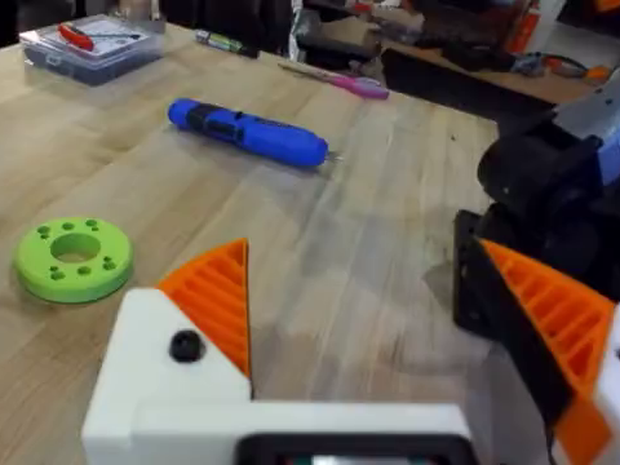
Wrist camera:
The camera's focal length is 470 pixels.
Input: Tell me if the screwdriver is wider than 8 cm. True or false?
Output: False.
Input: What's your best estimate of how long the screwdriver is in cm?
Output: 21.0
Input: I'd like the distance from the camera to the screwdriver. (Unit: cm)
Output: 57.7
